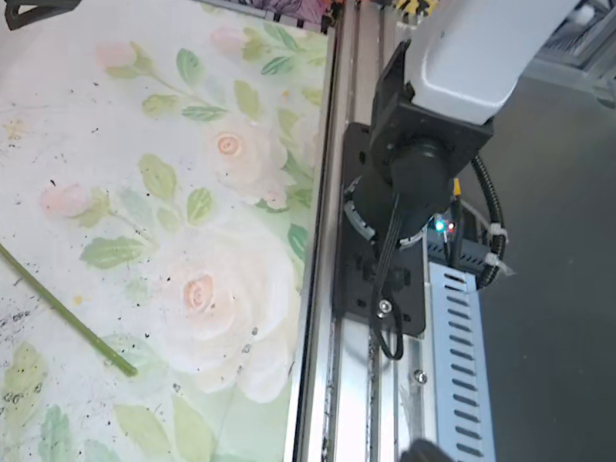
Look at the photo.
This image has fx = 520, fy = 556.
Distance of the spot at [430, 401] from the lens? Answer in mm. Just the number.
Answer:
436
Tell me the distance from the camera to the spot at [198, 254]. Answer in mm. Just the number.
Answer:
427
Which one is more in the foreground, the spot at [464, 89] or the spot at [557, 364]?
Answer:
spot at [464, 89]
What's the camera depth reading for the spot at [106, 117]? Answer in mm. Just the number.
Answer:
467
